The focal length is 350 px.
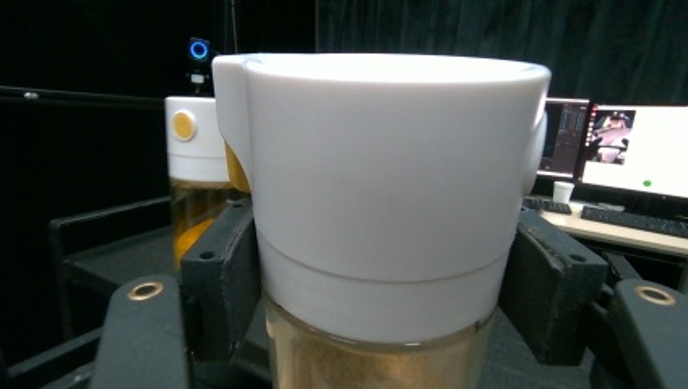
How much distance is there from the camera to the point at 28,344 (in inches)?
36.62

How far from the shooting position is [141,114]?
111.4 centimetres

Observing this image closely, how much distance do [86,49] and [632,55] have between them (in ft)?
6.406

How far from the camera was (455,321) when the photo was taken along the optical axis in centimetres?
7.0

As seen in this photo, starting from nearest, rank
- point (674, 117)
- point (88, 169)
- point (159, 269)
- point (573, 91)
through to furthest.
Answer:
point (159, 269) → point (88, 169) → point (674, 117) → point (573, 91)

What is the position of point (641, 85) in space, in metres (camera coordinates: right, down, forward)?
(1.223, -0.448, 1.436)

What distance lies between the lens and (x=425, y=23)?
1837 mm

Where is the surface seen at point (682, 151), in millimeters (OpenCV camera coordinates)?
(1228, -155, 1271)

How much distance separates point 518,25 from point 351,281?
193.2 cm

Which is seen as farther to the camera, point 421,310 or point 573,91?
point 573,91

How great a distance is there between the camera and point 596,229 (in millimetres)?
1181

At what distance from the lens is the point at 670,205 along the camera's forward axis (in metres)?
1.340

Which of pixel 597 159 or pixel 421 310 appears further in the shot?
pixel 597 159

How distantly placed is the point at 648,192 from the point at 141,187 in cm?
183.5

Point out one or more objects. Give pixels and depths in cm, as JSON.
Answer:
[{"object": "keyboard", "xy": [635, 221], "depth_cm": 123.2}, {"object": "jar", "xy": [382, 187], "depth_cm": 5.7}]

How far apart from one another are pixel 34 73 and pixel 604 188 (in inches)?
75.42

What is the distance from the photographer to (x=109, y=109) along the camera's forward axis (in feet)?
3.356

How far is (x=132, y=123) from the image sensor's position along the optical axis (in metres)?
1.090
